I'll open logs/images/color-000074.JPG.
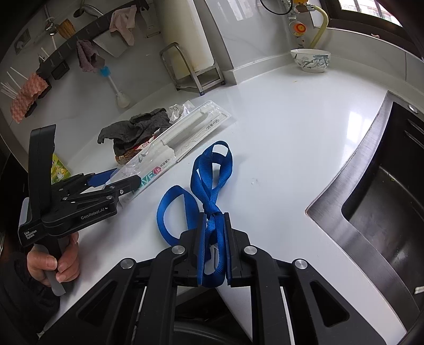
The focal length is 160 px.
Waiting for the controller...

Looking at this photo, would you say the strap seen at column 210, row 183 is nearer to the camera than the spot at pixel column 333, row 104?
Yes
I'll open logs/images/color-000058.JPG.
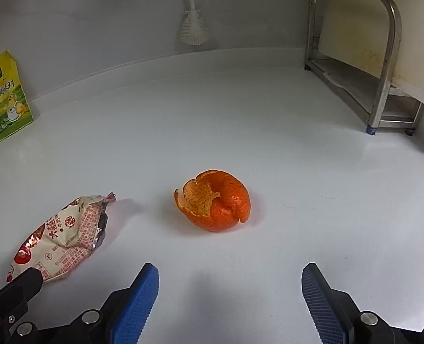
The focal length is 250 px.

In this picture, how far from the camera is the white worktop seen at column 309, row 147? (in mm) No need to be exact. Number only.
234
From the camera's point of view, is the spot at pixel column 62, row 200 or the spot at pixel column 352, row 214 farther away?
spot at pixel column 62, row 200
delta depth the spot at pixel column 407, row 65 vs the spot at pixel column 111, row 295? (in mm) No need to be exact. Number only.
83
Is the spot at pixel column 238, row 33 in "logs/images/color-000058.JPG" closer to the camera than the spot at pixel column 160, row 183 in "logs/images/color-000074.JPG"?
No
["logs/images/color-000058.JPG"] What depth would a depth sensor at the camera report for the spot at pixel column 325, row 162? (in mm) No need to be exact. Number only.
216
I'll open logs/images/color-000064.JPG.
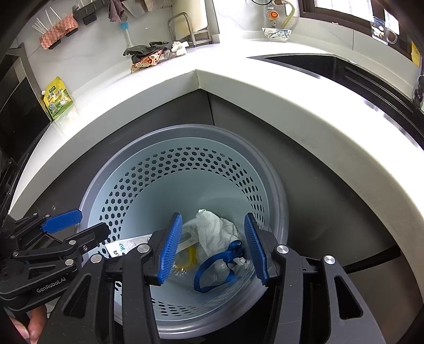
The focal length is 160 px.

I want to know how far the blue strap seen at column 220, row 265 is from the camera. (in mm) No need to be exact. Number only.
316
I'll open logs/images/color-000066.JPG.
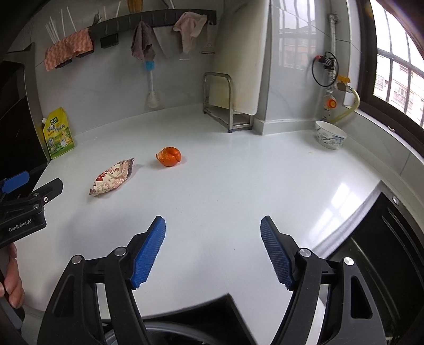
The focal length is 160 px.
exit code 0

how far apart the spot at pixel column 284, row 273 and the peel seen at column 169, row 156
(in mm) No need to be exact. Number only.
295
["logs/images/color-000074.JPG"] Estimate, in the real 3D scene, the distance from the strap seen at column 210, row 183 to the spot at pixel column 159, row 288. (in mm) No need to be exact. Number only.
103
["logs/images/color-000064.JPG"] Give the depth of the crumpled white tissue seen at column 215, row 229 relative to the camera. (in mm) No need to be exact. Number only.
338
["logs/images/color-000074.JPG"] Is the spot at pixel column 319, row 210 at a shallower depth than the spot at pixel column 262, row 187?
Yes
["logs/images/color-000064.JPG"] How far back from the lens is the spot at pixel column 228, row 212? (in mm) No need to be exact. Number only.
344
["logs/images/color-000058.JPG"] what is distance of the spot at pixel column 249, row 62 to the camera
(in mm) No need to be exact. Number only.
402
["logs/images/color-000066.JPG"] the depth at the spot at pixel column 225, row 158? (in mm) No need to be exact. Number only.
358
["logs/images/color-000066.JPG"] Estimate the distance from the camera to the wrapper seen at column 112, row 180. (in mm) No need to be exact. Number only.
277
